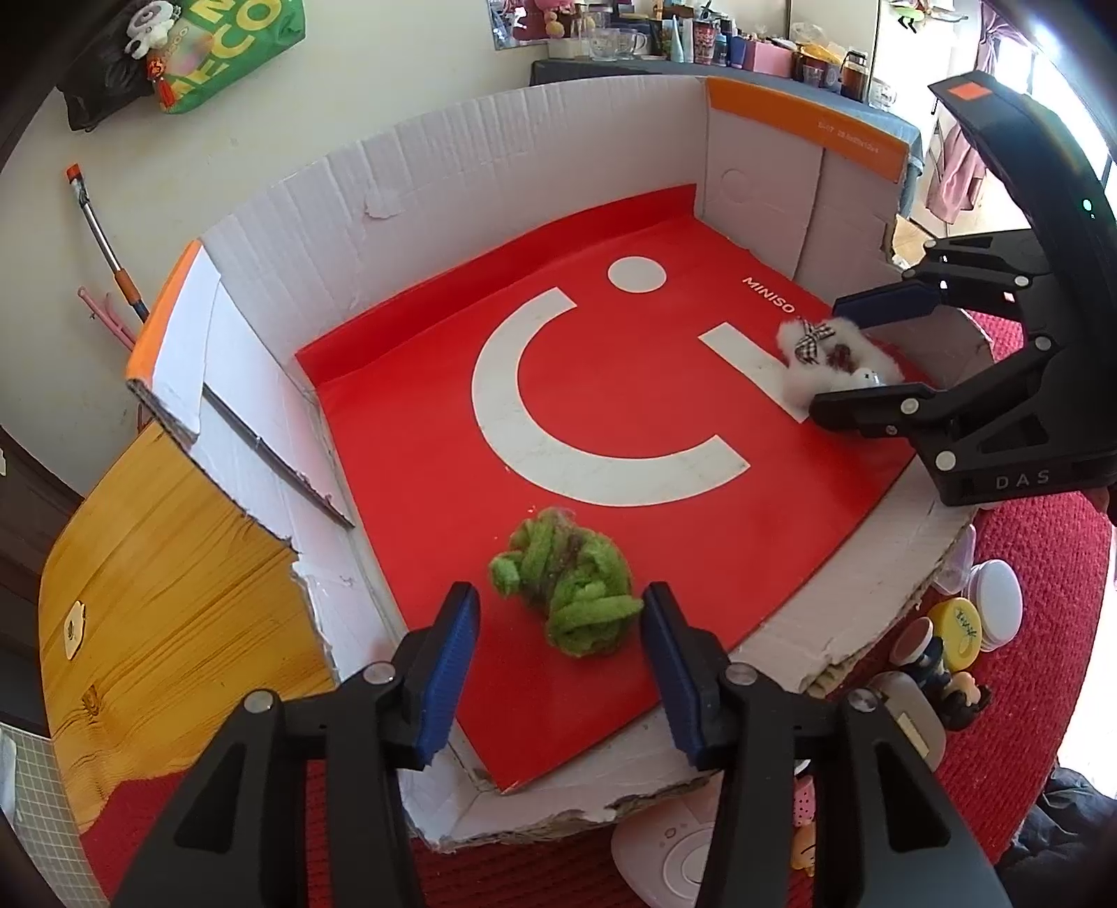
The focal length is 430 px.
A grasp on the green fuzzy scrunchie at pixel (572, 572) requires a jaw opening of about 27 mm.
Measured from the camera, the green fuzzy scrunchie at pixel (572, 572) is 111 mm away.
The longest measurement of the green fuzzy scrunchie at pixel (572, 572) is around 43 mm.
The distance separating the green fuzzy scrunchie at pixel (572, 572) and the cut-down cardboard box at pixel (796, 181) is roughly 231 mm.
